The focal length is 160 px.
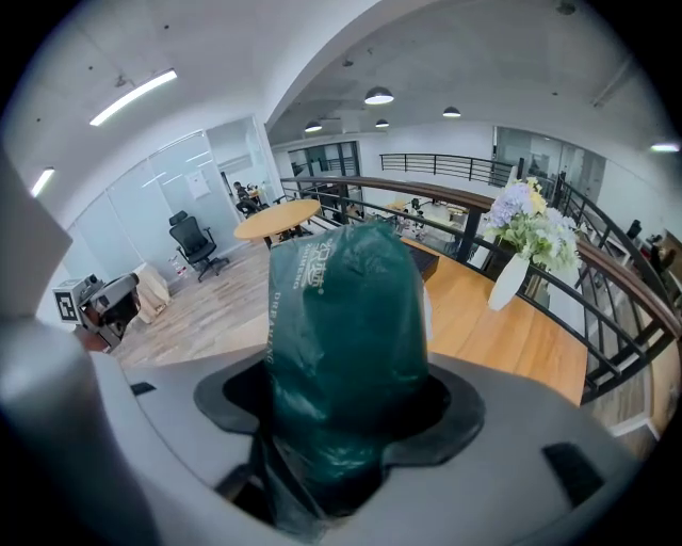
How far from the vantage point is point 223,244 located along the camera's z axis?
2873 millimetres

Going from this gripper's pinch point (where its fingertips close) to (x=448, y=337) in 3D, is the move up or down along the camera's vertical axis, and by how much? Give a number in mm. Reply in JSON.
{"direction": "down", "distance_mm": 153}

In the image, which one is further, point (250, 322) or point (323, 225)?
point (323, 225)

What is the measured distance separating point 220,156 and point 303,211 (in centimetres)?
502.7

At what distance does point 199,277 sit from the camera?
2270 mm

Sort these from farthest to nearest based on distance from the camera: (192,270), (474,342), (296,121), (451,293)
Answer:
(296,121) → (192,270) → (451,293) → (474,342)

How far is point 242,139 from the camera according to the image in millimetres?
3937

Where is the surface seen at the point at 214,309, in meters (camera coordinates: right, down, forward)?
(-1.572, 0.524, 1.723)

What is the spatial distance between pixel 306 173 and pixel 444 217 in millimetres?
7246

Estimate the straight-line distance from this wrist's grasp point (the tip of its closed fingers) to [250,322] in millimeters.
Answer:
594

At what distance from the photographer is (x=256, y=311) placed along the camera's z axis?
5.328 feet

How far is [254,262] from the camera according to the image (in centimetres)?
246.1

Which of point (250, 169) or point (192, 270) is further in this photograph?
point (250, 169)

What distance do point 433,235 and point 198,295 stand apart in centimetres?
805.2

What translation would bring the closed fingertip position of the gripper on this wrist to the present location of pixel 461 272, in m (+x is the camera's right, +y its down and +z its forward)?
(0.528, -0.037, 0.475)

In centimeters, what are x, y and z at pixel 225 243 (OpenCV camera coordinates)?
(-231.8, -51.3, 289.5)

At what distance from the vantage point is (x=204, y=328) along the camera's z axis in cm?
150.3

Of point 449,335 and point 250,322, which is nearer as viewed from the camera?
point 449,335

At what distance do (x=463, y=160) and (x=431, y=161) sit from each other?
1378 mm

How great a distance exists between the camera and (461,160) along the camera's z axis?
14.298 ft

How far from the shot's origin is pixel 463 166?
4470 mm

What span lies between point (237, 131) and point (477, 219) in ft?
20.979

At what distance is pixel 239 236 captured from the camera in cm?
140.4

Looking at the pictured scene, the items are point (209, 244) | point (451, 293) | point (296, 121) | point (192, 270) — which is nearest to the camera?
point (451, 293)

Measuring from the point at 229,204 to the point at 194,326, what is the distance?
2339 mm

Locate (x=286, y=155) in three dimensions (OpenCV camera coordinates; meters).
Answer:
(-1.990, -4.329, 5.245)

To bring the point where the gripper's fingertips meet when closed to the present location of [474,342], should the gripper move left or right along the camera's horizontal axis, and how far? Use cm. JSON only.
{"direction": "right", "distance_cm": 41.1}
